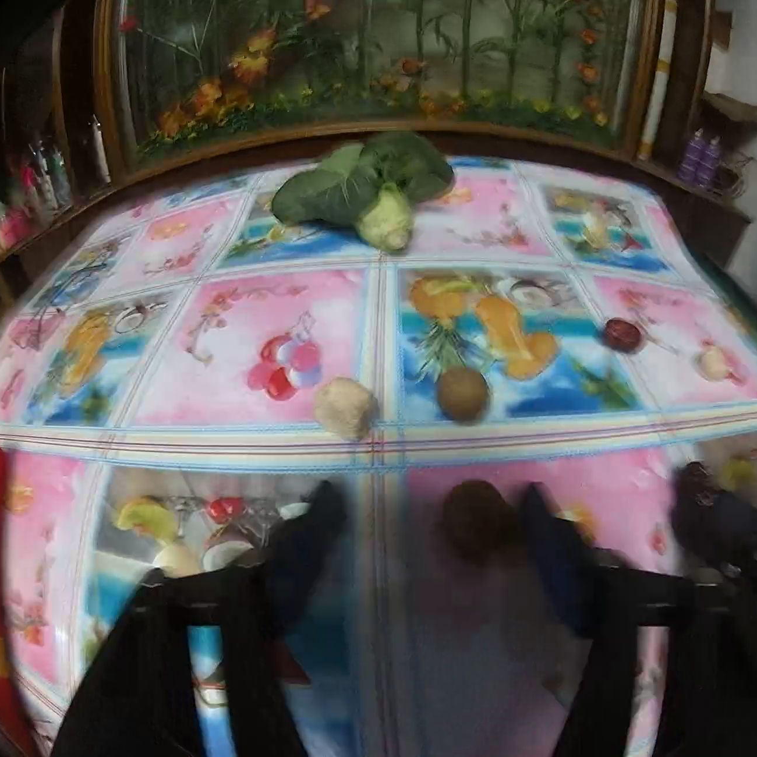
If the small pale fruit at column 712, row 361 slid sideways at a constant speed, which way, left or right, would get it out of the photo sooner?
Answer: Right.
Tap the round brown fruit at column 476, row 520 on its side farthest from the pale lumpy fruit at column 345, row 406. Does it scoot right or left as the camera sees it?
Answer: Left.
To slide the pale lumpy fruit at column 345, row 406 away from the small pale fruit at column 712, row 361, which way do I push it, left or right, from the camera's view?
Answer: Left.
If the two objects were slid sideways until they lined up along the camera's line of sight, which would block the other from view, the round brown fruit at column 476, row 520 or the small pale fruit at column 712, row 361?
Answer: The round brown fruit.
